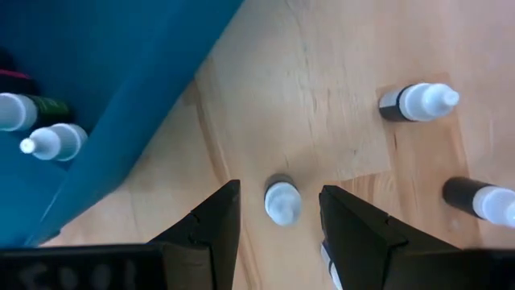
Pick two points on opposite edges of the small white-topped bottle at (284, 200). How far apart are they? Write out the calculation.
Actual size: about 1.7 cm
Endpoints: (265, 200), (301, 200)
Size in the image = 301 - 265 = 36 px
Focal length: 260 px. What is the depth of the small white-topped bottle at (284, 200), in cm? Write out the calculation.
Depth = focal length * actual size / size in the image = 260 * 1.7 / 36 = 12.3 cm
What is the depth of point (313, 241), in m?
0.157
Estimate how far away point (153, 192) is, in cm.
15.7
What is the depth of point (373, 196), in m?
0.154
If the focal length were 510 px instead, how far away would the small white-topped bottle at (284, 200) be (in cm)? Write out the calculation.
Depth = focal length * actual size / size in the image = 510 * 1.7 / 36 = 24.1 cm
